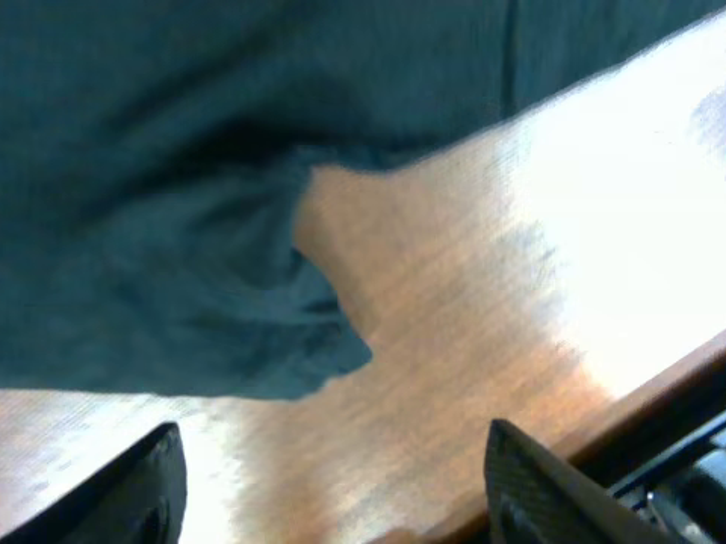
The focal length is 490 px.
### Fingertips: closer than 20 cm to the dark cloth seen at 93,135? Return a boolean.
true

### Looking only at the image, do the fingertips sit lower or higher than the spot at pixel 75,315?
lower

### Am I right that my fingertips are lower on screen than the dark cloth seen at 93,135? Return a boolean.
true

